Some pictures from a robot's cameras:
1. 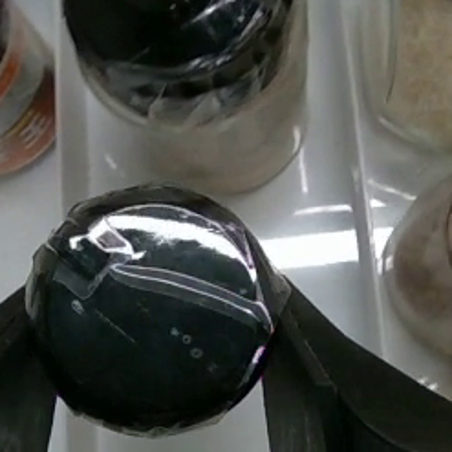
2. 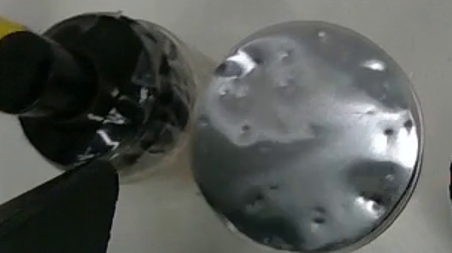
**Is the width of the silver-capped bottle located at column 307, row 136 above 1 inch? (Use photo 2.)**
yes

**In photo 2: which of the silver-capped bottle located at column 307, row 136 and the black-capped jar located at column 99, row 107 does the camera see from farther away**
black-capped jar

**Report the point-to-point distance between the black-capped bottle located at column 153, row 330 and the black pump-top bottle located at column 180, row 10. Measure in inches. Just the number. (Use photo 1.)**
3.1

